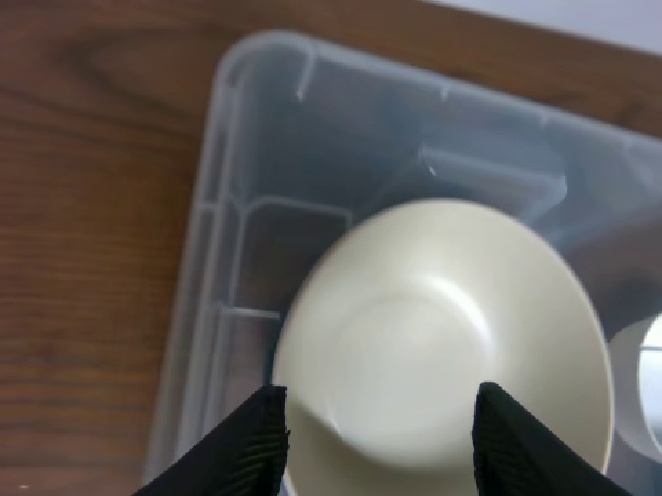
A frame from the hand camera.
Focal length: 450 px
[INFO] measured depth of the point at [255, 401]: 8.6cm
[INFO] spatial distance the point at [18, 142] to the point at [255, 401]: 25.5cm
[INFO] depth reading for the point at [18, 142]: 26.4cm
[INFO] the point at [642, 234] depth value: 31.8cm
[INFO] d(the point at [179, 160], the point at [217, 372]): 13.0cm
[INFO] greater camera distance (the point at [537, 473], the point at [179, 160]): the point at [179, 160]
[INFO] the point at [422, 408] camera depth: 25.1cm
